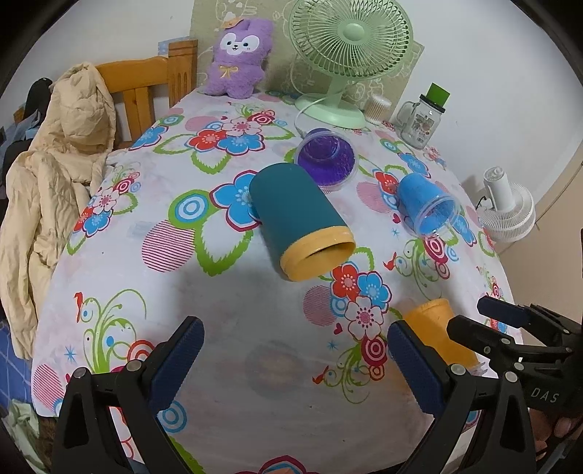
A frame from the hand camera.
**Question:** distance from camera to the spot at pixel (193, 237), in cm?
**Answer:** The spot at pixel (193, 237) sits about 20.4 cm away.

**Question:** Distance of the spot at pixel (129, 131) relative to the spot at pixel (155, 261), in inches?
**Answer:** Just about 25.2 in.

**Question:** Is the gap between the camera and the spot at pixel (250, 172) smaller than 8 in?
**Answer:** No

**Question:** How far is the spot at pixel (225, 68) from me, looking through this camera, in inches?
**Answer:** I'd say 13.6 in.

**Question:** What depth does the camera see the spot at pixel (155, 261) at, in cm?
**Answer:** It's 18.0 cm away.

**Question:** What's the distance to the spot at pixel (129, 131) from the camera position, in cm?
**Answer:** About 49.0 cm from the camera.

